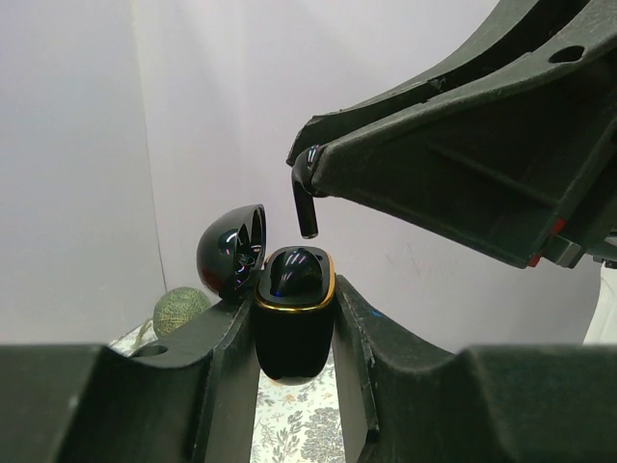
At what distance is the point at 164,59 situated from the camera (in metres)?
0.742

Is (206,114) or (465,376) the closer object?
(465,376)

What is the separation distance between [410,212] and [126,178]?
795 millimetres

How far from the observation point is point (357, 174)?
0.364 feet

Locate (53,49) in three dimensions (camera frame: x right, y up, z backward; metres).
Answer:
(-0.408, 0.305, -0.616)

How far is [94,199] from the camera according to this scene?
0.733m

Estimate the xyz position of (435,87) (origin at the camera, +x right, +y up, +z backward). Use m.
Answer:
(0.047, 0.052, -0.132)

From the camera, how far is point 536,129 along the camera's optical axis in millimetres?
121

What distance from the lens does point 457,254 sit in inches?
25.78

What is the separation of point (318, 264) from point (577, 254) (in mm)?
89

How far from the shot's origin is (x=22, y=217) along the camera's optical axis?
0.612 meters

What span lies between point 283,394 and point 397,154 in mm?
612

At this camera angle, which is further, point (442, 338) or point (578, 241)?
point (442, 338)

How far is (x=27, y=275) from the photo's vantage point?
2.066ft

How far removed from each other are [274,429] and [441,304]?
0.364 m

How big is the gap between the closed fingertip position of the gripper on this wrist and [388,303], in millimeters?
617

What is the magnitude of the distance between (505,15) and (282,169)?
0.594 metres

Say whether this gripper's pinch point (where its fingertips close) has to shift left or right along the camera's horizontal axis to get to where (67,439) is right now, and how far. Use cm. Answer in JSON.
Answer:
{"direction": "left", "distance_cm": 1.7}

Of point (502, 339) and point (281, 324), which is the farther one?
point (502, 339)

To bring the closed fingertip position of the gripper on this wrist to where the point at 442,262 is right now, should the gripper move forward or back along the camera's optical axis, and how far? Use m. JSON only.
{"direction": "forward", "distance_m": 0.520}

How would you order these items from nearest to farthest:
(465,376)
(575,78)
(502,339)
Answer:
(465,376), (575,78), (502,339)

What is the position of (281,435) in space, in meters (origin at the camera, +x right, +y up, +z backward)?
(-0.030, -0.301, -0.564)

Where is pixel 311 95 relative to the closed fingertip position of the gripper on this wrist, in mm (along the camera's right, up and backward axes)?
(21, 261, -510)

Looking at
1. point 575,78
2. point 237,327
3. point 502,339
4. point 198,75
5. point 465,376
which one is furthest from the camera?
point 198,75

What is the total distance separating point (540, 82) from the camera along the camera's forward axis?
108 mm

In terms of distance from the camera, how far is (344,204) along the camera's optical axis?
70.2 centimetres
